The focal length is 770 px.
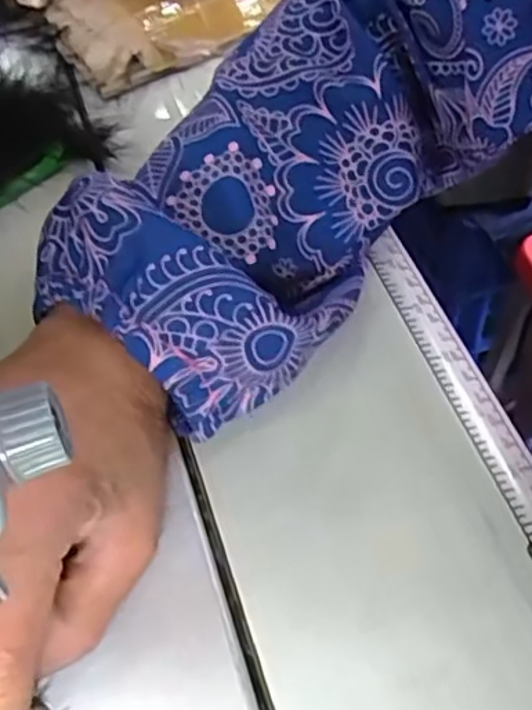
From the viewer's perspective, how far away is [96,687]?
0.23 metres

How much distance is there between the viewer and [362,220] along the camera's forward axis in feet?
0.95

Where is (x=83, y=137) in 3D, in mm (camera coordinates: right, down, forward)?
(-86, -103, 360)

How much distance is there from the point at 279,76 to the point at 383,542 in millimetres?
173

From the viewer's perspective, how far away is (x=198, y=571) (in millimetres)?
251

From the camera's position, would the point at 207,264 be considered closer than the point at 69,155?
Yes

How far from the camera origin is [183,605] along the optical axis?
24.6 cm

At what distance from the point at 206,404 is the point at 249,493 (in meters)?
0.04

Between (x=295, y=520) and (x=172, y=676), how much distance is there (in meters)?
0.06

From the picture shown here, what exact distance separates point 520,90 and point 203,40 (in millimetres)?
188

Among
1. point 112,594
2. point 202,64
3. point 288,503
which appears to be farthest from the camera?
point 202,64

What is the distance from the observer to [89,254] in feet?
0.81

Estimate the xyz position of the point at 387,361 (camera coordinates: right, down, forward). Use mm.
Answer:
(45, 2, 290)

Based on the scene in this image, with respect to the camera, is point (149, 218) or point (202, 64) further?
point (202, 64)

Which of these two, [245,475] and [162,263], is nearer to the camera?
[162,263]

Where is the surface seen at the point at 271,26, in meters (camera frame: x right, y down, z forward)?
(0.002, -0.130, 0.299)

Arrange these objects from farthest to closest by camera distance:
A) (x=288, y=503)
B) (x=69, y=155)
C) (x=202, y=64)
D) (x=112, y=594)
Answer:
1. (x=202, y=64)
2. (x=69, y=155)
3. (x=288, y=503)
4. (x=112, y=594)

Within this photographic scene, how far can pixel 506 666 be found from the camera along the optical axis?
0.23 metres

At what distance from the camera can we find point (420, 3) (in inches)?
11.13

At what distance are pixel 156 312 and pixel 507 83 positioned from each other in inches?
5.90

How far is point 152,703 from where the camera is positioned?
0.761 feet

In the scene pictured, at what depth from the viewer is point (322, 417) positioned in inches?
10.89

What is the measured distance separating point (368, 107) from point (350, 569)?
163 mm
